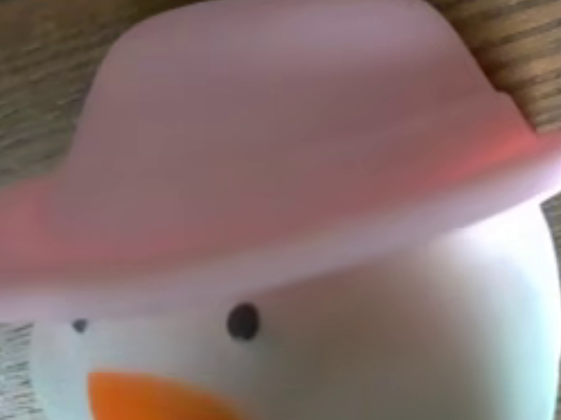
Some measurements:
Q1. Looking at this photo, what's the depth of the point at (358,283)?
(a) 1.2 cm (b) 2.2 cm (c) 3.8 cm (d) 6.8 cm
A1. (d)

Q2. Which one is less deep in the scene, the point at (514,98) or the point at (121,292)?
(a) the point at (514,98) (b) the point at (121,292)
A2. (b)

Q3. The point at (53,156) further away than the point at (501,263)?
(a) Yes (b) No
A3. (a)

Q4. What distance is the point at (453,387) from the camera at?
(a) 12.2 cm (b) 6.8 cm
A4. (b)

